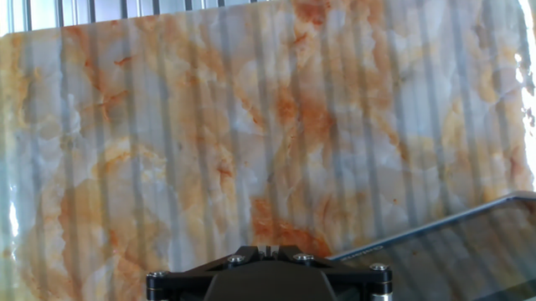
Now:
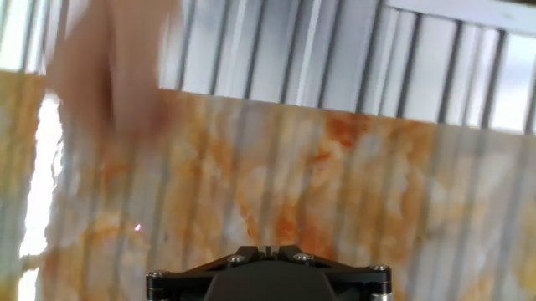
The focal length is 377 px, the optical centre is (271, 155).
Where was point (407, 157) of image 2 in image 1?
[368, 19]
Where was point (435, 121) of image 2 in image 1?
out of view
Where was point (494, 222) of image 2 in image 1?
[448, 52]
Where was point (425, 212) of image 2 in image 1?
[394, 59]
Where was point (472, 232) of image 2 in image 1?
[435, 64]
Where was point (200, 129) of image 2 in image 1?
[187, 42]
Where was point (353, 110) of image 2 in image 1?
out of view
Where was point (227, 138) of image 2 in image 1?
[213, 44]
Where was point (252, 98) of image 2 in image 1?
[226, 4]
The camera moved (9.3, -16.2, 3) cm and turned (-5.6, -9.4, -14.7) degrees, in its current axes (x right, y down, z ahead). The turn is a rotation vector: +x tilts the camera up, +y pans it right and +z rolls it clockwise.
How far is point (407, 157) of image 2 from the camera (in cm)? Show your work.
In image 1: (368, 19)
Lens distortion: small
Corrected for the turn = (368, 19) rotated by (5.6, 9.4, 14.7) degrees = (483, 6)
Disparity in y = 6 - 157 = -151 px
Pixels from centre = 6 - 155 = -149 px
Depth = (focal length * move down - pixels from centre * move ahead) / disparity = (377 * (-16.2) - (-149) * 3) / (-151) = (-6107.4 - (-447)) / (-151) = -5660.4 / (-151) = 37.5 cm
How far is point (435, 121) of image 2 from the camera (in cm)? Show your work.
In image 1: out of view, so can't triangulate
Depth by eye ≈ 37.3 cm
